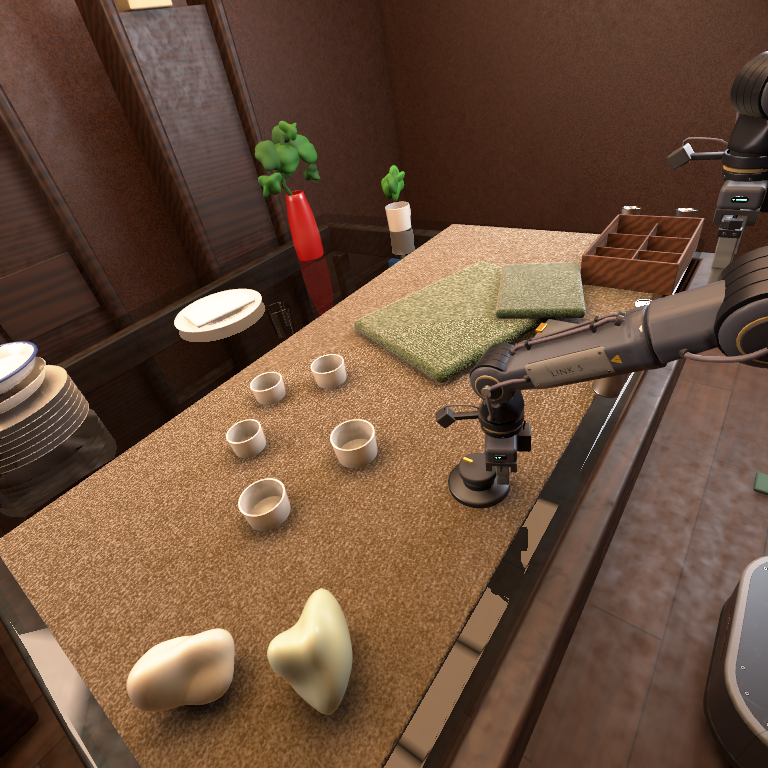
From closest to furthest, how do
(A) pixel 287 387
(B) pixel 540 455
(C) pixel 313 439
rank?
(B) pixel 540 455 < (C) pixel 313 439 < (A) pixel 287 387

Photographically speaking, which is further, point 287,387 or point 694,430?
point 694,430

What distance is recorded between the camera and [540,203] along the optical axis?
9.952ft

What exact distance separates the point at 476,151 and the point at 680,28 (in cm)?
121.3

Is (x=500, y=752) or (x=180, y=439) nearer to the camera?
(x=500, y=752)

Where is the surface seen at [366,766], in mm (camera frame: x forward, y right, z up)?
(534, -20, -445)

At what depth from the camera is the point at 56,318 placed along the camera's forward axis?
1748mm

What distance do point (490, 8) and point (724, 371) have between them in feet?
7.62

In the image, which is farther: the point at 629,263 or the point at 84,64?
the point at 84,64

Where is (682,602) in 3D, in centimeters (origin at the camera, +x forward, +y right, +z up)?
(131.4, 85.4, -62.5)

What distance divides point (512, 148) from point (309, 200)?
4.405 ft

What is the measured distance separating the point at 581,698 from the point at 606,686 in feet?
0.24

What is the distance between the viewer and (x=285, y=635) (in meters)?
0.54

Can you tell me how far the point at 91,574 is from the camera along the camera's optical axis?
2.676 ft

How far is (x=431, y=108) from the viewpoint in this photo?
122.69 inches

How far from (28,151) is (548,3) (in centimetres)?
255.4

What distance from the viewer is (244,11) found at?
228.3 centimetres

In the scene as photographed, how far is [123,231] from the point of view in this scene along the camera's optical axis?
6.918 ft

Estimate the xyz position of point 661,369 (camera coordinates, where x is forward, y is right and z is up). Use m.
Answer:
(1.083, 0.655, 0.034)

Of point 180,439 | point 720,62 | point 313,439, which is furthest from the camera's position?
point 720,62

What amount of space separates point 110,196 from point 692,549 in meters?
2.62

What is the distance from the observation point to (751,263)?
42.5cm

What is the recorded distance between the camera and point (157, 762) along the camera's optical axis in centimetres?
57.2
